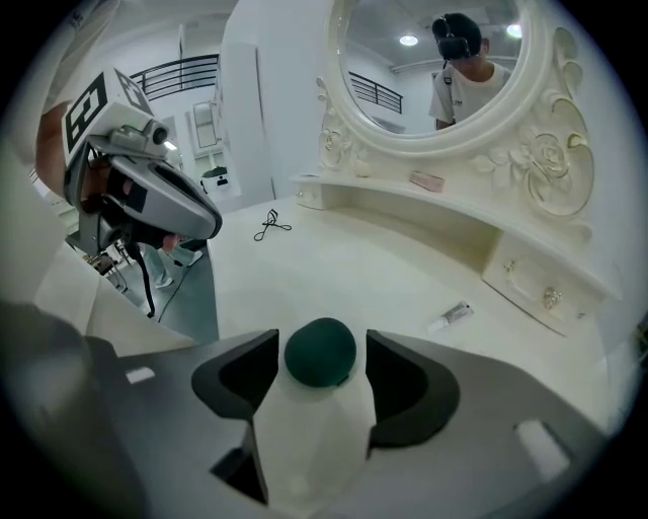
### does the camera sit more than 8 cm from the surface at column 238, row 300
yes

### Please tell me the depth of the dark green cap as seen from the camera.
10.2 cm

